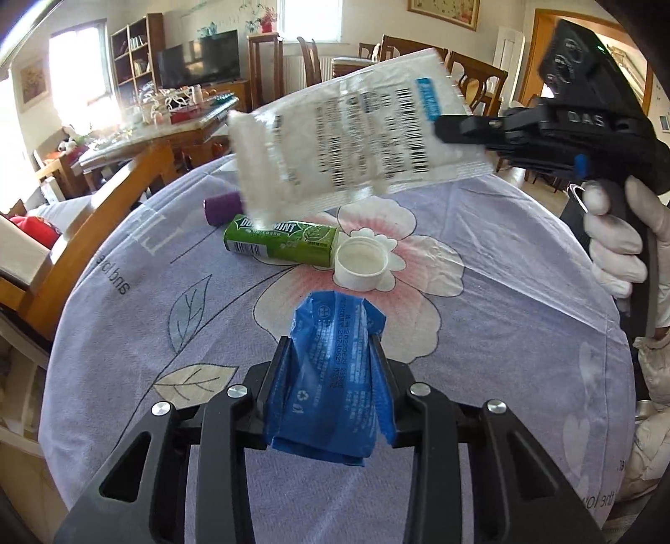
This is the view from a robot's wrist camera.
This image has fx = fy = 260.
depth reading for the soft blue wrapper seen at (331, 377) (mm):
95
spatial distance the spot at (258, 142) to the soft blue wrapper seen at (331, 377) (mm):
151
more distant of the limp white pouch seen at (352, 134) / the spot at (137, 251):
spot at (137, 251)
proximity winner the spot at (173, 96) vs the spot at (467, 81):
spot at (467, 81)
